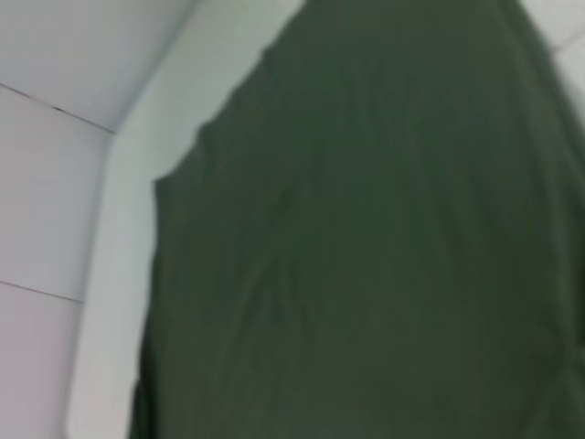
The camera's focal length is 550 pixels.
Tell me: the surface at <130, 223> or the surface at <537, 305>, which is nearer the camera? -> surface at <537, 305>
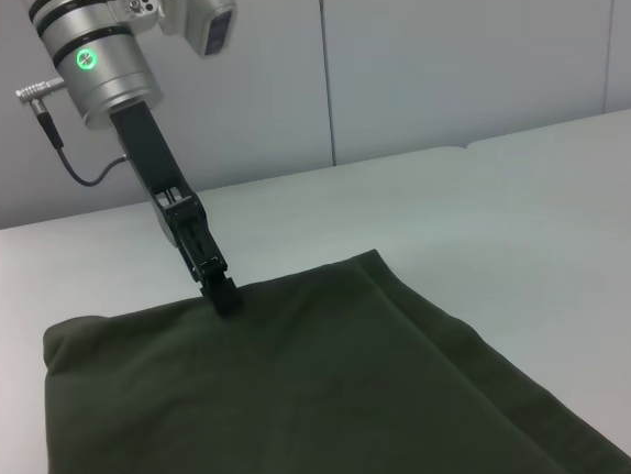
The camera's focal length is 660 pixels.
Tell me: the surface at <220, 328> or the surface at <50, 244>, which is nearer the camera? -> surface at <220, 328>
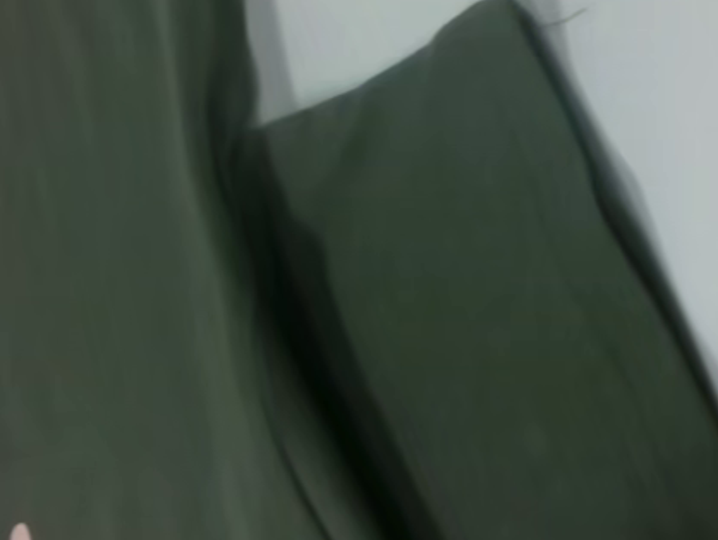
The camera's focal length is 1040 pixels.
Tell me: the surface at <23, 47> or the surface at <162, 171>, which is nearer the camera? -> surface at <162, 171>
